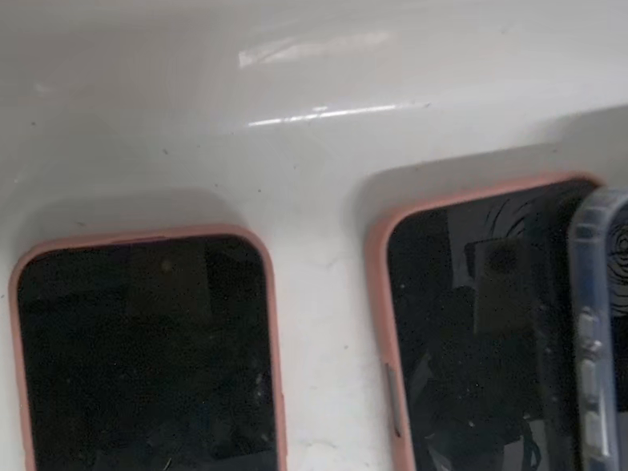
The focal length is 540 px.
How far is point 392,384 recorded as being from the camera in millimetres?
168

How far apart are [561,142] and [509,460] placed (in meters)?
0.090

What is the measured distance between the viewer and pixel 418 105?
0.172 metres

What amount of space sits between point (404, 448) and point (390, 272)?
49mm

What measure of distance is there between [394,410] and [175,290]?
0.074 m

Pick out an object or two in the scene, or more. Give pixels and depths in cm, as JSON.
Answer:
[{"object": "pink-cased phone", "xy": [151, 467], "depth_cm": 14.6}]

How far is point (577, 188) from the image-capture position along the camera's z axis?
17.3cm

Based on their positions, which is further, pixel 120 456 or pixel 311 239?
pixel 311 239

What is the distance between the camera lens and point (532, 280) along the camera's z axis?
0.171m

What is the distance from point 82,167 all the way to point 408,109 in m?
0.098

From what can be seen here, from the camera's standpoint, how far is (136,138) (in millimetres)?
151

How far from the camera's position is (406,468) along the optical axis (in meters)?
0.167

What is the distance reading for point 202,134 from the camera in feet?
0.507

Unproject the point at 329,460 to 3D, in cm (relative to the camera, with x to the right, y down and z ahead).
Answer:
(0.3, 6.7, 17.1)

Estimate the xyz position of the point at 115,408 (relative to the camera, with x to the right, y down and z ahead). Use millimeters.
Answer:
(-57, 46, 142)

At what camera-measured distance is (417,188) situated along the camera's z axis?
0.569ft

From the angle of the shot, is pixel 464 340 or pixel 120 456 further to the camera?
pixel 464 340
